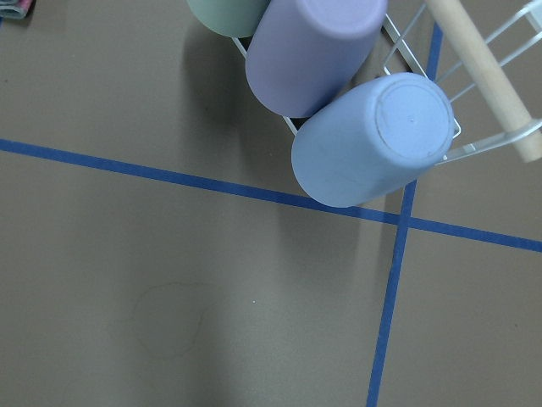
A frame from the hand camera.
Of the two, the spot at x=373, y=97 and the spot at x=33, y=192, which is closest to the camera?
=> The spot at x=373, y=97
What's the camera depth reading for the spot at x=384, y=36 in centimeters?
=> 36.9cm
What's the length of the vector from the spot at x=96, y=177 to the spot at x=384, y=36 in centimeters?
=> 29.7cm
